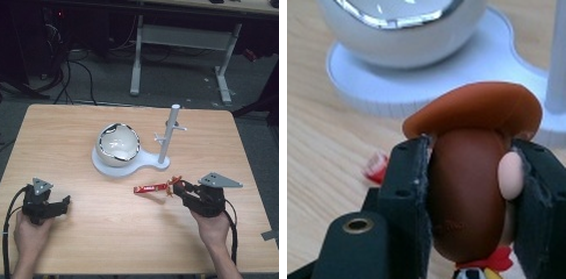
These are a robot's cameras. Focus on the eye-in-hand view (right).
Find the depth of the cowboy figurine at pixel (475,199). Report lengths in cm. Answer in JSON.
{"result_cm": 8.8}
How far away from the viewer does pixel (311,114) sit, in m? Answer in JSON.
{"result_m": 0.308}
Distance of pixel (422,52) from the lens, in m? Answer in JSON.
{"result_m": 0.268}
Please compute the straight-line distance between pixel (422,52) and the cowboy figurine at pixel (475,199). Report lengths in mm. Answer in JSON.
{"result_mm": 197}
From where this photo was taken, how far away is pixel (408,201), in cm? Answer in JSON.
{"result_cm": 7.3}
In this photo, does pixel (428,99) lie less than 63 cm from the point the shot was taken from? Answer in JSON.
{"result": true}
